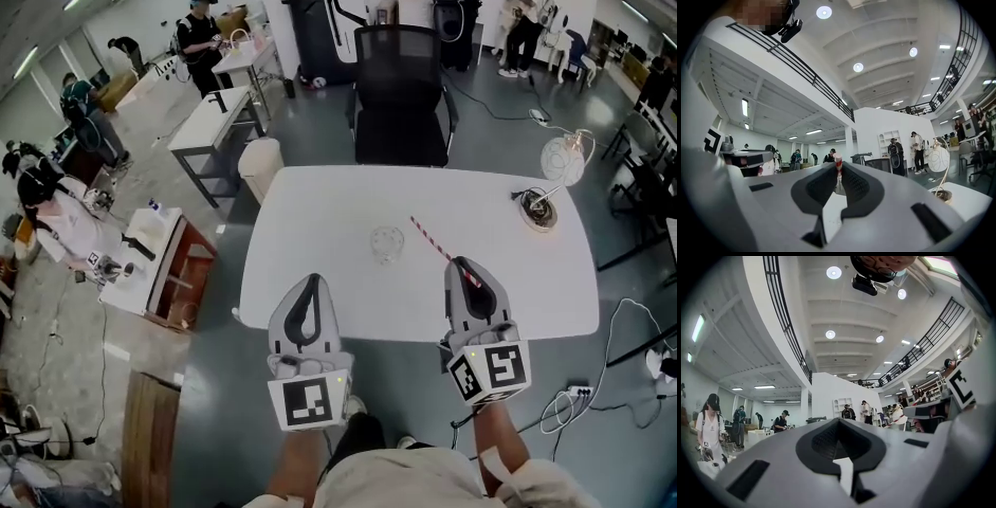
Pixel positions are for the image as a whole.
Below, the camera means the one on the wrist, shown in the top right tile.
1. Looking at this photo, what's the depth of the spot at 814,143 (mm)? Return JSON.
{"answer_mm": 7574}
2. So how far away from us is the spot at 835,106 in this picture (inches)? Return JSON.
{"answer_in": 111.2}
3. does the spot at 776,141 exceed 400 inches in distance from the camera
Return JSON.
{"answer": false}
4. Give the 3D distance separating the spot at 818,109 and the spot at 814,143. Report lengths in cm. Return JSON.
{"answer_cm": 629.8}
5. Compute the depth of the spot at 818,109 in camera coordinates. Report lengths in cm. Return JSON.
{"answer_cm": 213.2}
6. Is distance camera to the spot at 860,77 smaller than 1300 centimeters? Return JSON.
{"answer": true}
